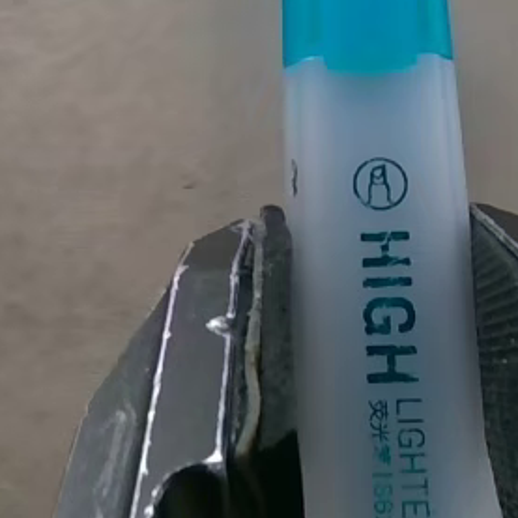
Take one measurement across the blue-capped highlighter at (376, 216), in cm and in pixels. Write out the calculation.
Actual span ≈ 2.2 cm
Edge pixels: (290, 221), (466, 212)
Span in the image = √((466 − 290)² + (221 − 212)²) = 176 px
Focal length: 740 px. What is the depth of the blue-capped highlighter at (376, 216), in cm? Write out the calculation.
Depth = focal length × actual span / span in the image = 740 × 2.2 / 176 = 9.3 cm
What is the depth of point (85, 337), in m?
0.107
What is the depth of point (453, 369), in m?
0.087
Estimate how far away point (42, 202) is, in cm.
11.1
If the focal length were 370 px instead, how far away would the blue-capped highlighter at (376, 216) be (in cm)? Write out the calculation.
Depth = focal length × actual span / span in the image = 370 × 2.2 / 176 = 4.6 cm
